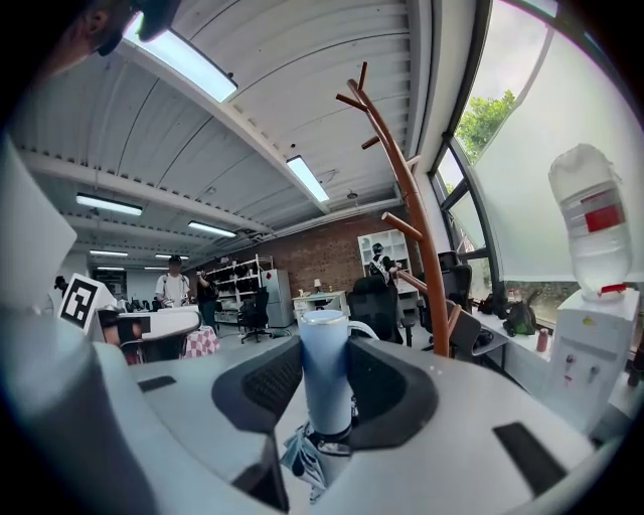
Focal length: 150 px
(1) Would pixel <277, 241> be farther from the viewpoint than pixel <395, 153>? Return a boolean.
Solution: true
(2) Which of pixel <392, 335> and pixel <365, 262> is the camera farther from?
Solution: pixel <365, 262>
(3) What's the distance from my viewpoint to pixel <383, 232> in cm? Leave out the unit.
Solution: 329
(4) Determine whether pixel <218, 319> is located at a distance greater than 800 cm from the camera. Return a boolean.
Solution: false
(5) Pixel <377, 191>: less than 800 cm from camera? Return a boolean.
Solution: true
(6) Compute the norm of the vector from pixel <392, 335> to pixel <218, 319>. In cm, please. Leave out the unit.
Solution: 543
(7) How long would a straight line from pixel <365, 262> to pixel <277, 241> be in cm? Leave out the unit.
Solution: 275
